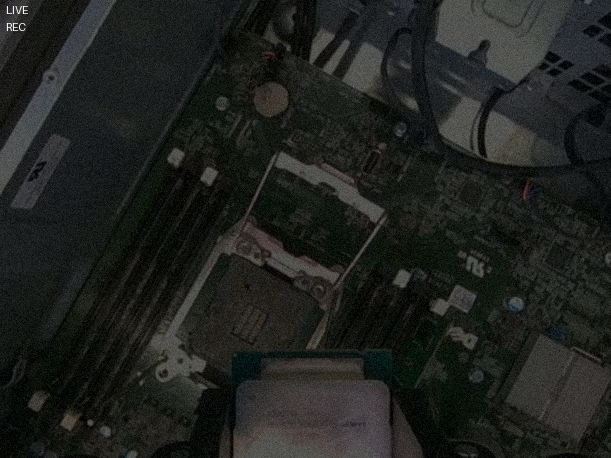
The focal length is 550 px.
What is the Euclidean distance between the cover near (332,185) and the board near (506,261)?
approx. 4.1in
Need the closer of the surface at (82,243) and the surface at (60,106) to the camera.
the surface at (60,106)
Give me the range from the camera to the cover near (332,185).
approx. 12.1in
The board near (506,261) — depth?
approx. 12.2in
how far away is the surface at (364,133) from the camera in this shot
approx. 12.1in
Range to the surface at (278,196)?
approx. 12.0in
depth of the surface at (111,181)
approx. 10.4in
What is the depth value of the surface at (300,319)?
approx. 11.9in
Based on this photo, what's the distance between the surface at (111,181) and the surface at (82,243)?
approx. 1.5in
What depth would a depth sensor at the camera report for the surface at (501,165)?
approx. 11.8in
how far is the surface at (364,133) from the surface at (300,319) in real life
approx. 4.3in
